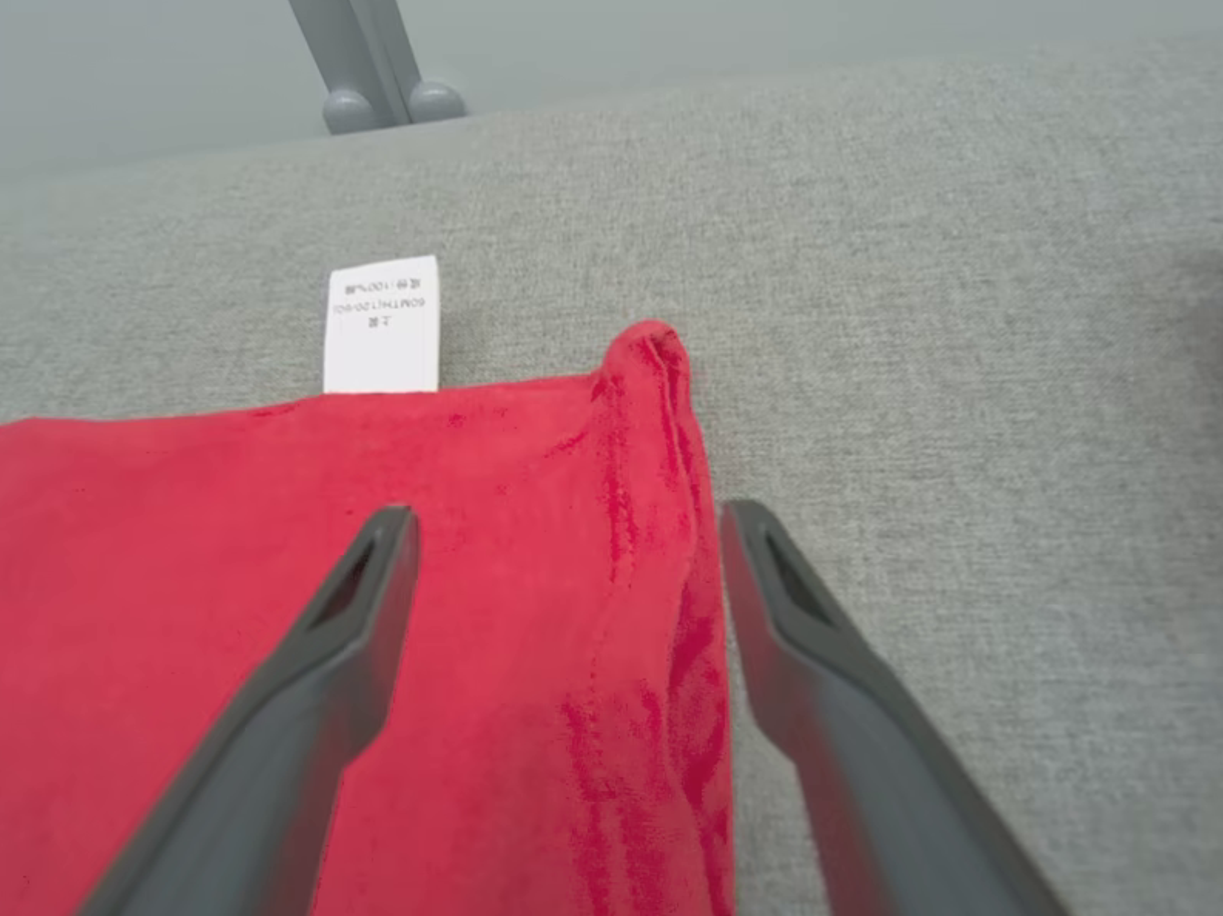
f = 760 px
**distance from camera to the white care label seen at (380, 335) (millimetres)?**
Approximately 172 millimetres.

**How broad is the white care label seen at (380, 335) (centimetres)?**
Approximately 2.6 centimetres.

